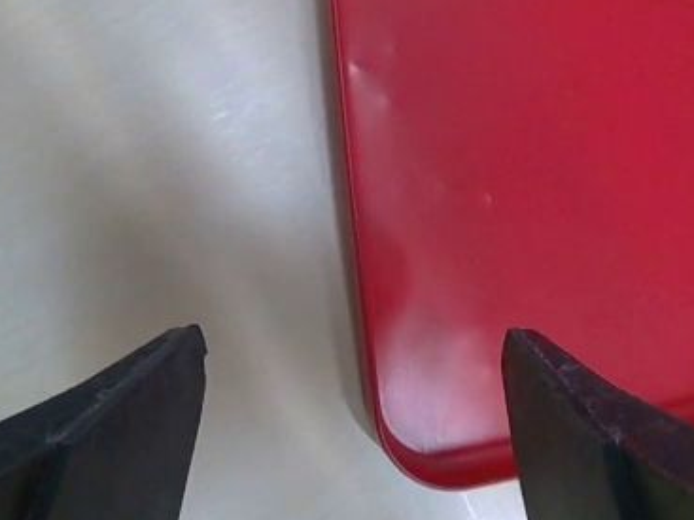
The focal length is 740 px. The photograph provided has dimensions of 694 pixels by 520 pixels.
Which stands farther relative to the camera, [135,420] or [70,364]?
[70,364]

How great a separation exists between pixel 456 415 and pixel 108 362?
3.38 inches

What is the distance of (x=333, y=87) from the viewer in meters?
0.174

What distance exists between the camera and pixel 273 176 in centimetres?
17.2

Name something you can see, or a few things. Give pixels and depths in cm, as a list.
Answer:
- flat red lid (623, 84): 19.0 cm

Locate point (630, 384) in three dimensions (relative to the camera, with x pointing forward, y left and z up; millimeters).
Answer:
(200, -78, -34)

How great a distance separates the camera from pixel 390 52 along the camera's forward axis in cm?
17.5

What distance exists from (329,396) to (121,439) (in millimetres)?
80

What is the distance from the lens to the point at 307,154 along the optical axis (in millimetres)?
174

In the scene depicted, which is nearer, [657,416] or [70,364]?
[657,416]

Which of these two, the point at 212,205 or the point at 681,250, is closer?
the point at 212,205

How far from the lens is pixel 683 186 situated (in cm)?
19.7

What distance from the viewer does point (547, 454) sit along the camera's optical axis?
11.4 centimetres

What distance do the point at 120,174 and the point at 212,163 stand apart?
0.020m

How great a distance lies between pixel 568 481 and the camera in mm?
102

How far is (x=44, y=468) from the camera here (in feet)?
0.277

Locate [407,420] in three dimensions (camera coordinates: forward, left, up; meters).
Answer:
(0.186, -0.015, -0.040)

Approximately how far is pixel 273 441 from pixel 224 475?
1.4cm
